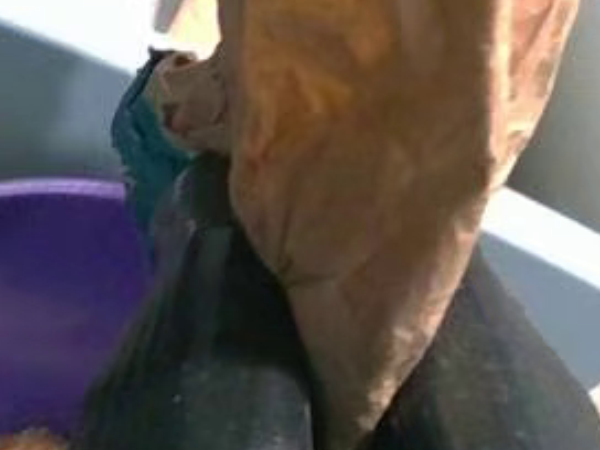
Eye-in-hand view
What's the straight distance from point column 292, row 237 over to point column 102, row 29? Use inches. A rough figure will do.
They're about 13 in apart.
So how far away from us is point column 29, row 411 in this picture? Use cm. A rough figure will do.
About 51 cm.
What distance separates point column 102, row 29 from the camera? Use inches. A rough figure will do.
Maybe 15 in.
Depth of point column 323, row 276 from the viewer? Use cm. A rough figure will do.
The camera is 6 cm from point column 323, row 276.
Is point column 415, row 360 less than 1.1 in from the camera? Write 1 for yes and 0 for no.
0
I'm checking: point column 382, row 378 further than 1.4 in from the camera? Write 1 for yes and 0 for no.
1
